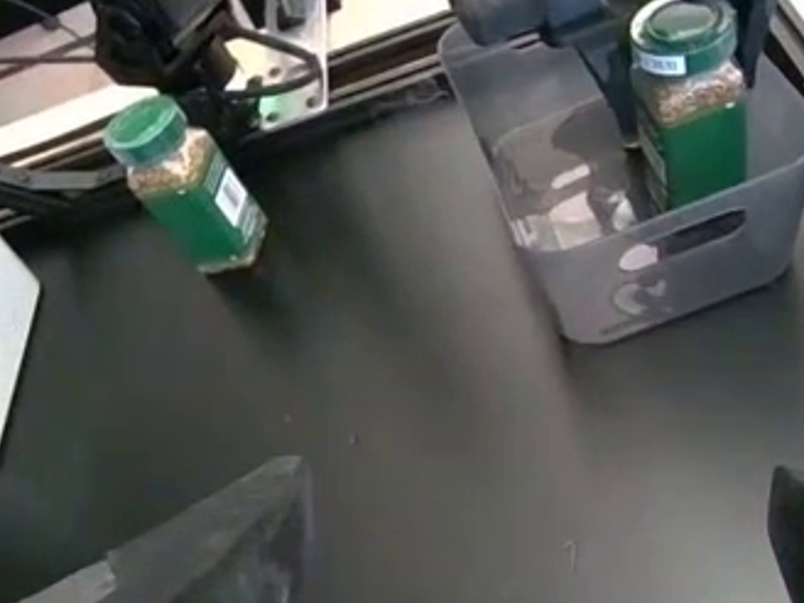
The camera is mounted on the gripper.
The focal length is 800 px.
Are the parallel jaws to the left of the grey bin at <633, 265>?
(A) No
(B) Yes
Answer: B
In the direction the gripper is pointing, would moving 10 centimetres take the fingertips beyond the grey bin at <633, 265>?
(A) No
(B) Yes
Answer: A
